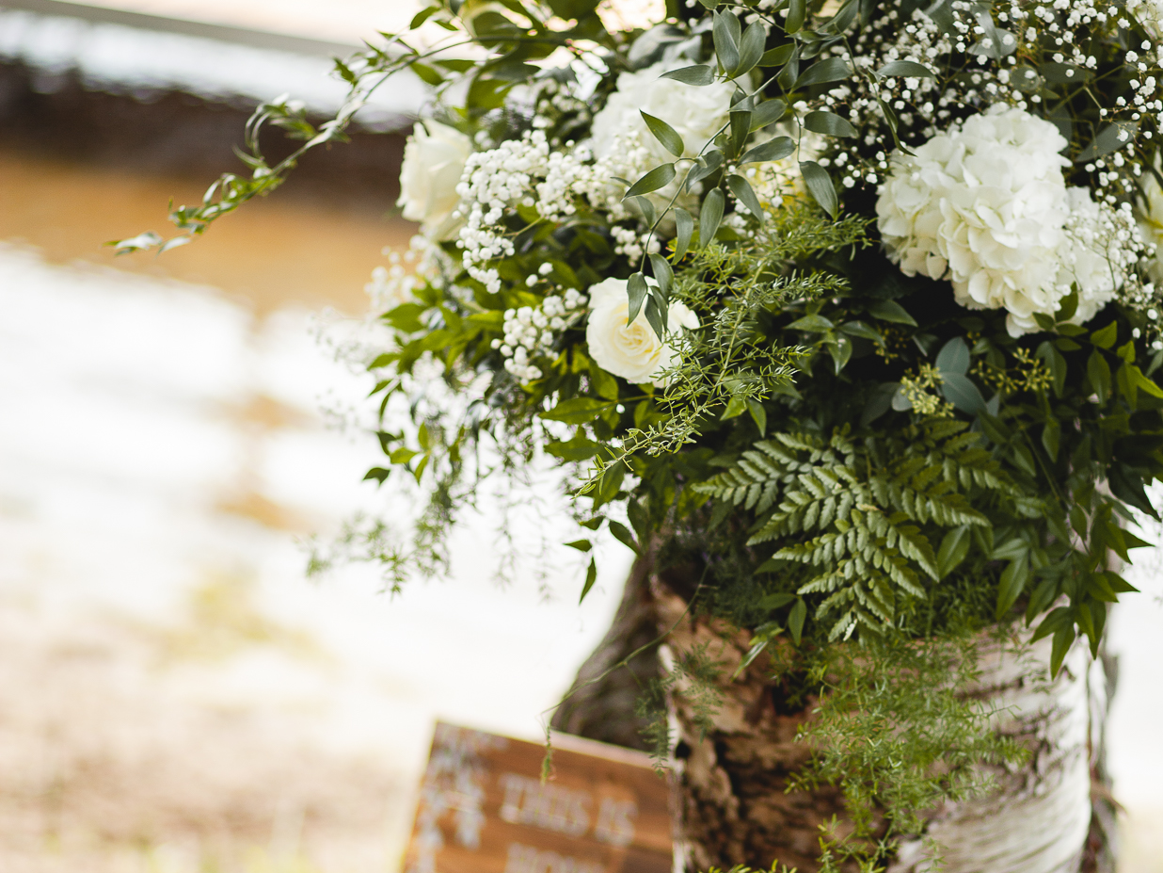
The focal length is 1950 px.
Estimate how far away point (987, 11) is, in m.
1.170
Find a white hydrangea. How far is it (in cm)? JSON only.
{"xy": [996, 218], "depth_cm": 113.2}
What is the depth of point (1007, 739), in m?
1.287
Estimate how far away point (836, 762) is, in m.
1.216
